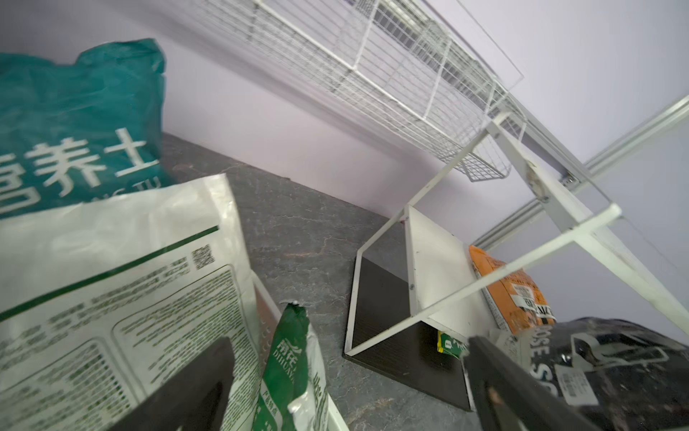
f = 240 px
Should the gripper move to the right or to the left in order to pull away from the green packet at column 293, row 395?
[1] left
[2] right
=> [2]
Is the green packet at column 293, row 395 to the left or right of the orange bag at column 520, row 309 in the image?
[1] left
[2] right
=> [1]
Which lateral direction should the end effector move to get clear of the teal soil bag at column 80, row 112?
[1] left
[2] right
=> [2]
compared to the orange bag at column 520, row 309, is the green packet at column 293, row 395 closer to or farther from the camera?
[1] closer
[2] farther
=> [1]
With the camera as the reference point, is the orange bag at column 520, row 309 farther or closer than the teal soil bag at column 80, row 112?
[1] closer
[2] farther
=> [2]
